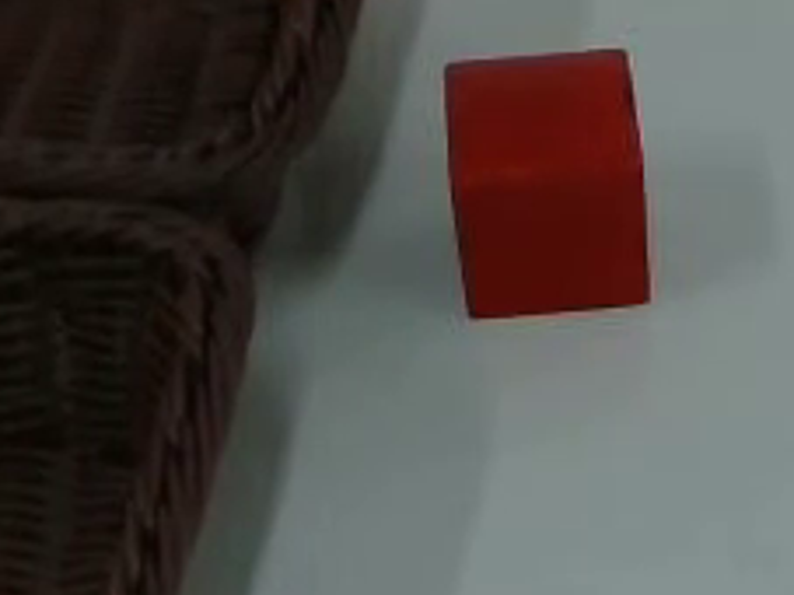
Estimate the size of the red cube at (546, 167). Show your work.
Physical size ≈ 6.7 cm
Opposite edges: (538, 57), (557, 312)
Size in the image = √((557 - 538)² + (312 - 57)²) = 256 px
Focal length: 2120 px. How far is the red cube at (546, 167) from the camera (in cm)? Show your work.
Distance from the camera = focal length × physical size / size in the image = 2120 × 6.7 / 256 = 55.5 cm
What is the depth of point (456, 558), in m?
0.52
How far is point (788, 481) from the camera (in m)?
0.53
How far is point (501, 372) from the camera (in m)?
0.56
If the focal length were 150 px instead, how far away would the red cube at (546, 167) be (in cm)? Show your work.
Distance from the camera = focal length × physical size / size in the image = 150 × 6.7 / 256 = 3.9 cm
